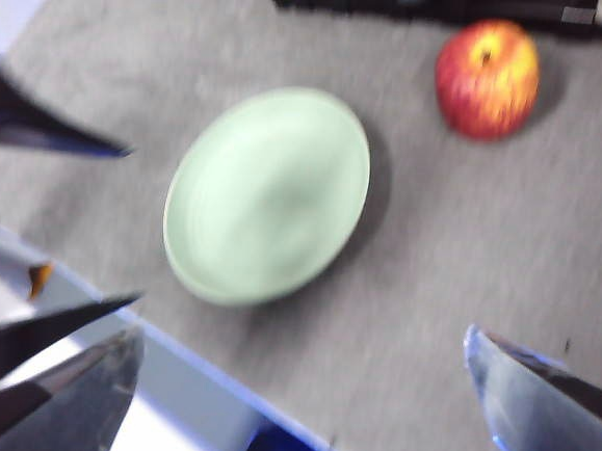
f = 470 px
teleop check: sideways distance from claw to the plate near [268, 193]? (in centimeters) Roughly is fine. Return JSON. Use signs: + is right.
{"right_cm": -4}
What's the left-right separation from the fingertips to the apple near [487, 77]? (in centimeters) Roughly is fine. Return JSON. Count right as positive.
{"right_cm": 12}
How far does the camera sit from the plate near [268, 193]? (in centimeters) Roughly is fine. Return JSON.
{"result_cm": 43}
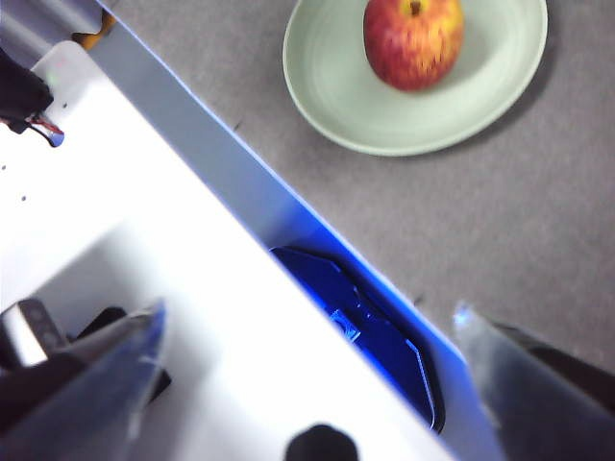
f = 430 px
teleop check: sideways distance from claw to the plate near [346, 87]? (in centimeters) Roughly is fine. Return JSON. Positive means right.
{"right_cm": 3}
How far does the camera sit from the plate near [346, 87]? (in centimeters) Roughly is fine. Return JSON.
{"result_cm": 37}
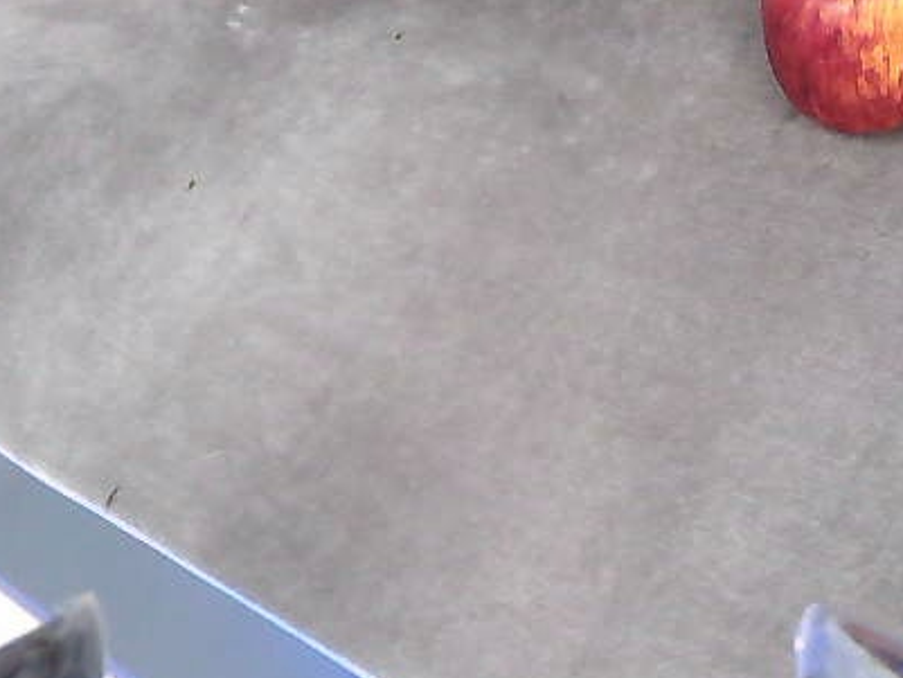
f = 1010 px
teleop check: sideways distance from claw to the apple near [877, 10]? (in centimeters) Roughly is fine. Return JSON. Positive means right.
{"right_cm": 13}
How far does the camera sit from the apple near [877, 10]? (in centimeters) Roughly is fine. Return JSON.
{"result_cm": 31}
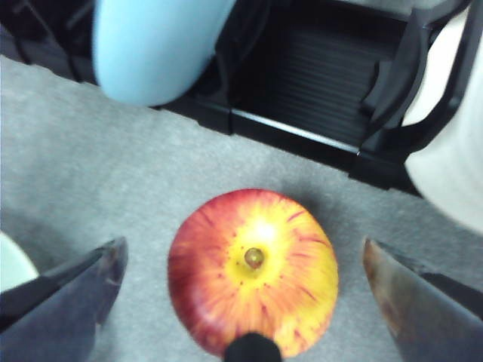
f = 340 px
teleop check: sideways distance from claw to the beige plate near [453, 166]? (in centimeters) Roughly is fine. Return JSON. Positive means right.
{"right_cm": 9}
How far does the camera sit from the beige plate near [453, 166]? (in centimeters) Roughly is fine. Return JSON.
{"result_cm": 15}
